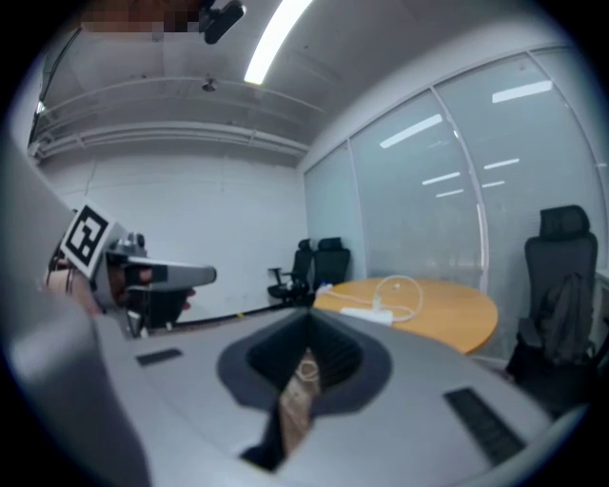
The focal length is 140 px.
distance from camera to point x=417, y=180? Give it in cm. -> It's 96.4 cm away.
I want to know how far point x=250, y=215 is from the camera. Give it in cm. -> Its depth is about 214.0 cm.
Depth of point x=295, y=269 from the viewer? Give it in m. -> It's 2.261 m away.
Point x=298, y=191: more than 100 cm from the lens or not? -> yes
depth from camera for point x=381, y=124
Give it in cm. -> 113.8 cm or so.
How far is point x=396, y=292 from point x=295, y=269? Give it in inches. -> ~65.6 in
